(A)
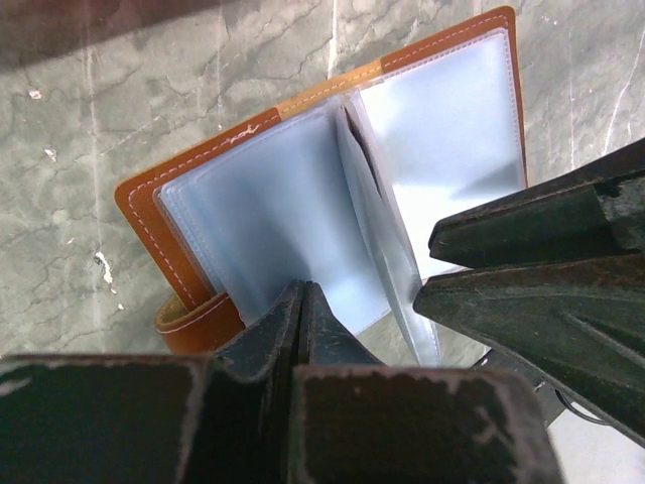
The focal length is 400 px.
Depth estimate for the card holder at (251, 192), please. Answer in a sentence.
Its depth is about 12.8 centimeters.
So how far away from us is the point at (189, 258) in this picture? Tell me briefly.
Roughly 12.3 centimeters.
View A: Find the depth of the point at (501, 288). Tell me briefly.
9.5 centimeters or so.
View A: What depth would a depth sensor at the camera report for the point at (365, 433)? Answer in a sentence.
It's roughly 3.0 centimeters from the lens.
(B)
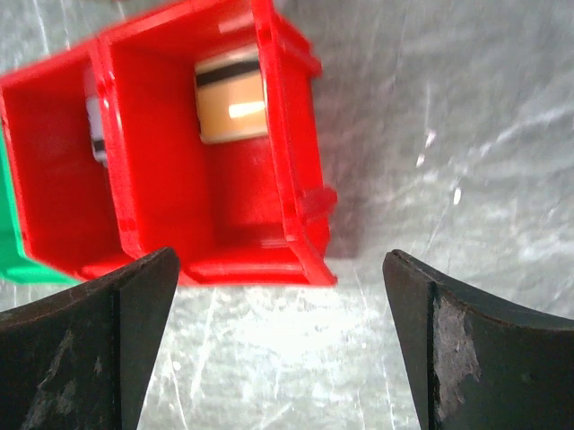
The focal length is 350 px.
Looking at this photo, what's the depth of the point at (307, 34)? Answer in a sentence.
The depth is 24.5 centimeters.
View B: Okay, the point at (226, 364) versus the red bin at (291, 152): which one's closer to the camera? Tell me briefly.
the red bin at (291, 152)
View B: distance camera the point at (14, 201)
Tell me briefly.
Roughly 28.0 centimeters from the viewpoint.
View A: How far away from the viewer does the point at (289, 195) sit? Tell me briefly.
Roughly 13.5 centimeters from the viewpoint.
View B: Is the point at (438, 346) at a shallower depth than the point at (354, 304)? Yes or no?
Yes.
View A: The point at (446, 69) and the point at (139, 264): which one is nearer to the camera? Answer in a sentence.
That would be the point at (139, 264).
